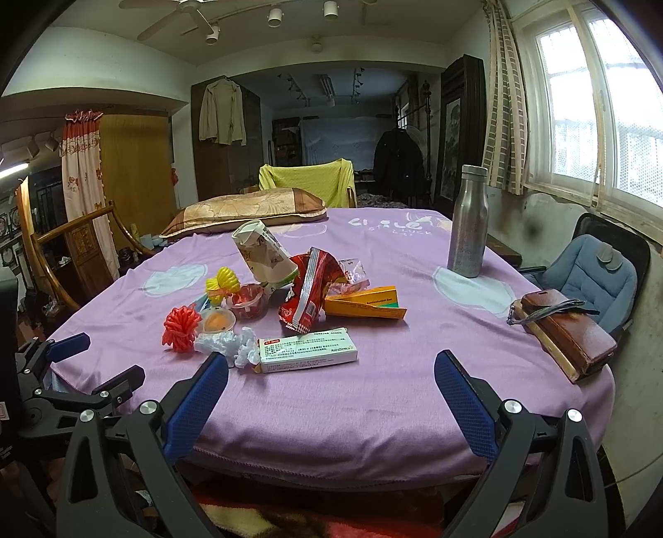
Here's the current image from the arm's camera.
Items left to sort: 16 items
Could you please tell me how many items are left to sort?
There are 16 items left to sort.

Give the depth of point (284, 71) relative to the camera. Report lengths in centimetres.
Approximately 205.3cm

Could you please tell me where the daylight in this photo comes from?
The window on the right.

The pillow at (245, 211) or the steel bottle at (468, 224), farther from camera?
The pillow

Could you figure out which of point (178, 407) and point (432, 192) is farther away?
Point (432, 192)

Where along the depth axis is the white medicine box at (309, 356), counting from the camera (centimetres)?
Approximately 25.3cm

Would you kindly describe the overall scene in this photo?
Two dark gripper arms with blue pads reach toward a table or bed covered in a light purple cloth, with a group of small colorful items and packages on it. A metal bottle and a brown leather-like item lie toward the right, and a patterned pillow is at the back. Behind it is a lived-in room with hanging clothes, curtains, a wooden chair and a bright window.

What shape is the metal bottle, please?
It is a tall cylinder that narrows toward its cap.

